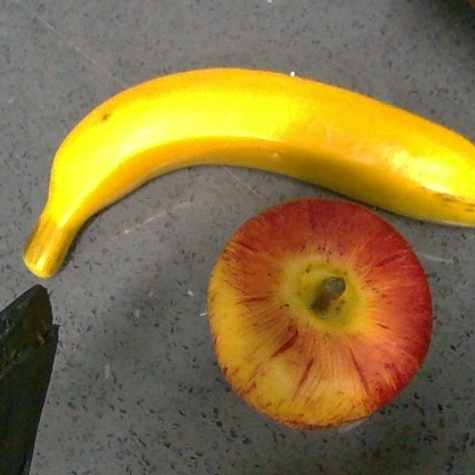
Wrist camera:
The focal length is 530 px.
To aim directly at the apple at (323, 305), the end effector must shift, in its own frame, down.
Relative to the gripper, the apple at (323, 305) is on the right.
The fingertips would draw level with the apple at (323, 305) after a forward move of 3.4 cm.
